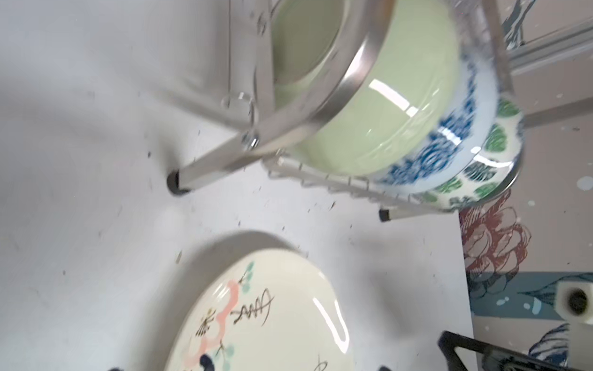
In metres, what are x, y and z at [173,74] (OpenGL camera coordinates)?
(-0.088, 0.073, -0.216)

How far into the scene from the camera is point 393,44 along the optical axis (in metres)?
0.149

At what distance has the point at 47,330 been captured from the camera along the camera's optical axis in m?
0.132

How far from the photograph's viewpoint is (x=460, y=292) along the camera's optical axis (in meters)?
0.660

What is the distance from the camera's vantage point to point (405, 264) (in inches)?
18.79

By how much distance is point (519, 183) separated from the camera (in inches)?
29.55

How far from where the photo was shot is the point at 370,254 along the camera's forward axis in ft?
1.314

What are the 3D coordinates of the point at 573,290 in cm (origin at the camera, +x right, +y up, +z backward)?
(24.0, -8.8, -31.8)

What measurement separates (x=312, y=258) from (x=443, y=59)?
195 millimetres

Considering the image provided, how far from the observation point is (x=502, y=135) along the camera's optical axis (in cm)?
30.0

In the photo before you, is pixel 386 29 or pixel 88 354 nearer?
pixel 386 29

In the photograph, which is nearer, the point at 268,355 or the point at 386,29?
the point at 386,29

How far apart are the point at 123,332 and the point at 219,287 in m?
0.059

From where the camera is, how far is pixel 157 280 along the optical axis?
0.180 meters

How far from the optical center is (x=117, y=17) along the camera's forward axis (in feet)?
0.622

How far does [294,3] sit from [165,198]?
0.419ft

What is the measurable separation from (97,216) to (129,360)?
76mm

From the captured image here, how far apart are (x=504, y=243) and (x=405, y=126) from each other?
703mm

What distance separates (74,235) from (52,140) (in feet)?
0.157

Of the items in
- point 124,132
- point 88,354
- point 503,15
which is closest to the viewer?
point 88,354

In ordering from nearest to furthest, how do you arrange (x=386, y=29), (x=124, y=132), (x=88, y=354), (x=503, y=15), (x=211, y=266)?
1. (x=386, y=29)
2. (x=88, y=354)
3. (x=124, y=132)
4. (x=211, y=266)
5. (x=503, y=15)

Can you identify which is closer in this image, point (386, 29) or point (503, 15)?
point (386, 29)

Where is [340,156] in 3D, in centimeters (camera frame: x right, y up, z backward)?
(2.2, 1.4, -17.7)
